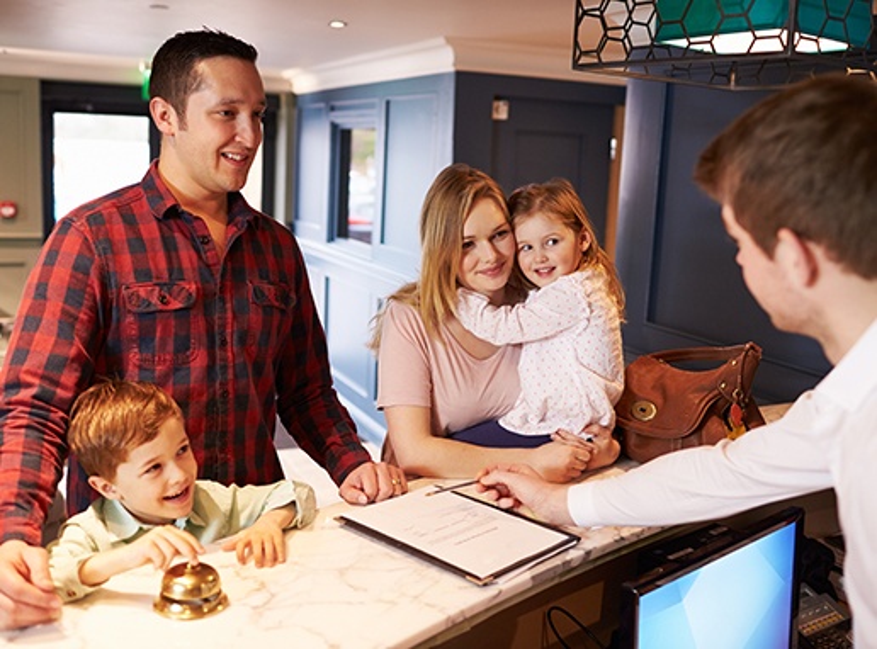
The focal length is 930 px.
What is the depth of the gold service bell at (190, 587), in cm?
110.9
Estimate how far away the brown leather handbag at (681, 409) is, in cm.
177.6
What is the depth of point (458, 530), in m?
1.367
